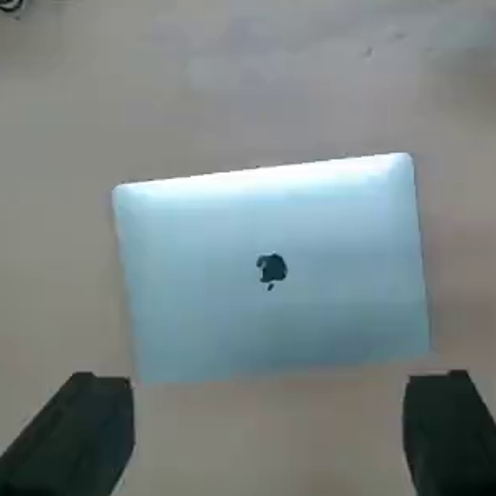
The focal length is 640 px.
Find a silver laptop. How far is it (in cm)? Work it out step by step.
Location: (263, 270)
Edges: (128, 286), (421, 253)
Apparent span = √((421 - 128)² + (286 - 253)²) = 295 px
Physical span ≈ 30.3 cm
Depth = focal length × physical span / apparent span = 640 × 30.3 / 295 = 65.7 cm
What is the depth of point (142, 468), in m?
0.680
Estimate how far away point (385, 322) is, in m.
0.652
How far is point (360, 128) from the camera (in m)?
0.639
